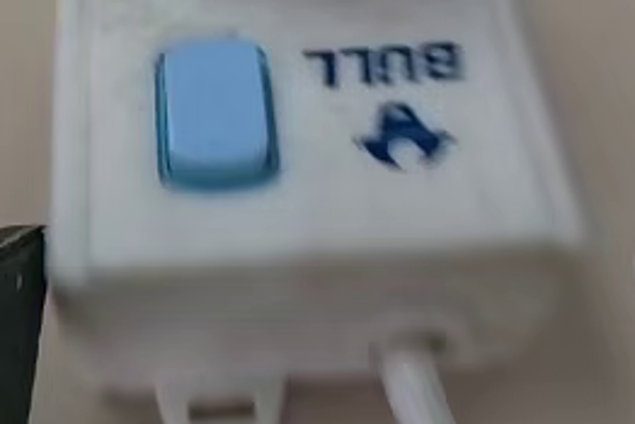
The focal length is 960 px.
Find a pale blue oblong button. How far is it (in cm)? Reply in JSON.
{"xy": [212, 112], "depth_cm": 10.5}
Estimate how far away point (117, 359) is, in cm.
10.9
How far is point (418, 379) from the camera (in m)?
0.113
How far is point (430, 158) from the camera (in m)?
0.105
